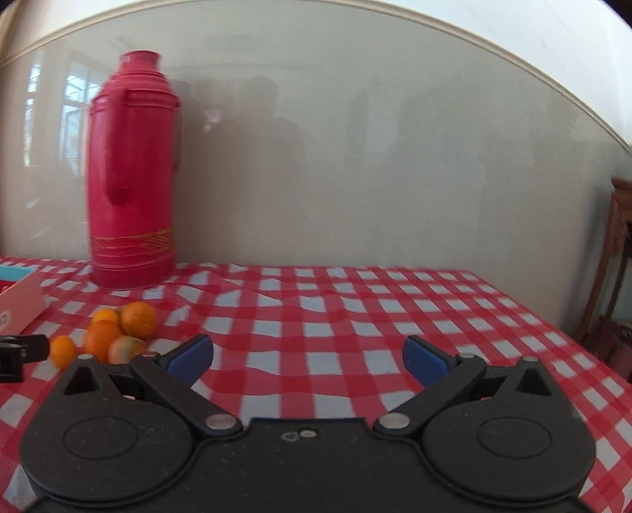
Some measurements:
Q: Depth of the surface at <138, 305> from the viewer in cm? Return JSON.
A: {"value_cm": 26.5}
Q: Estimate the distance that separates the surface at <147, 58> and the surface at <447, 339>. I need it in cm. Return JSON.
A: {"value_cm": 57.3}
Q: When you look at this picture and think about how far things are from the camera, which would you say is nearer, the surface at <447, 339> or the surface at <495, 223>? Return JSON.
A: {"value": "surface at <447, 339>"}
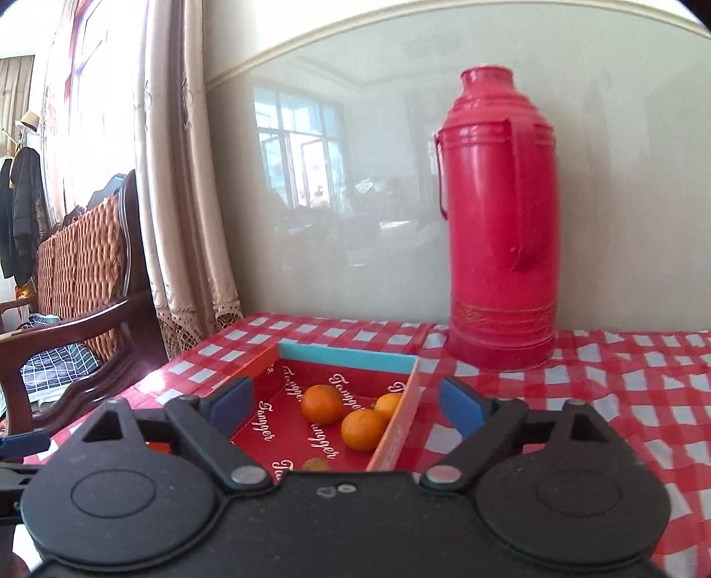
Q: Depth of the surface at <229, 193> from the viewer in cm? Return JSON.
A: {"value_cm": 68.2}
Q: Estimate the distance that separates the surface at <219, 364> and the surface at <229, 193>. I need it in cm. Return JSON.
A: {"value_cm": 40.6}
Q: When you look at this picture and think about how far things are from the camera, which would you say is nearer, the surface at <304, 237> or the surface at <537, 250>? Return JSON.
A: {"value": "surface at <537, 250>"}
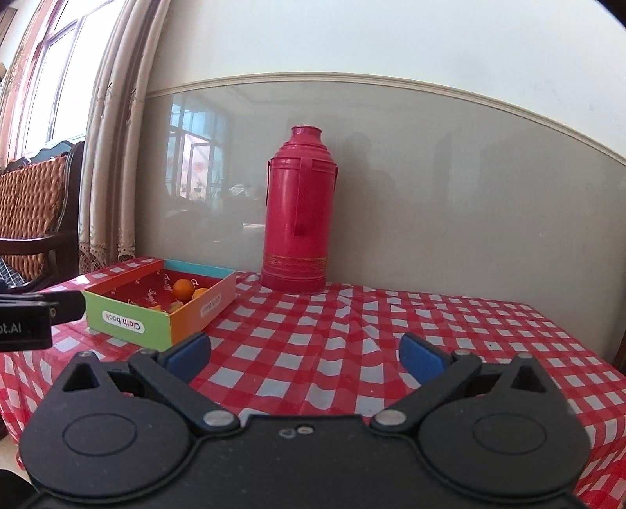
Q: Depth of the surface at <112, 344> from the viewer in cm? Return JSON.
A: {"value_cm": 31.8}
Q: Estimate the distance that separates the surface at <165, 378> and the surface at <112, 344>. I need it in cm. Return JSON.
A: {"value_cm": 34.0}
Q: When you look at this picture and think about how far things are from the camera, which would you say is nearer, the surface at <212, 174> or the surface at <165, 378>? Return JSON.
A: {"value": "surface at <165, 378>"}
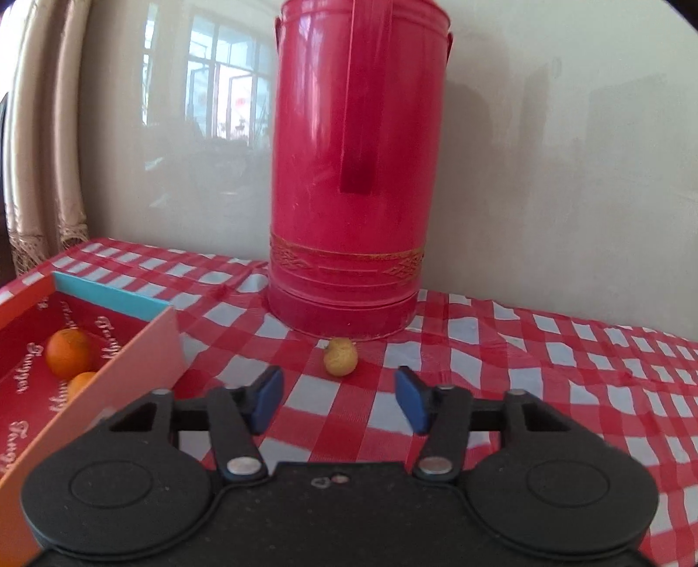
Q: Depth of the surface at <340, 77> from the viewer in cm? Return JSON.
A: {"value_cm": 18.3}
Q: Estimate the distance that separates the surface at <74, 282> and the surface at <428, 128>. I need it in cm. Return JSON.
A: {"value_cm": 32.7}
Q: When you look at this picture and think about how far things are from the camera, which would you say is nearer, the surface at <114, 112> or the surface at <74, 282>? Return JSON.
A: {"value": "surface at <74, 282>"}
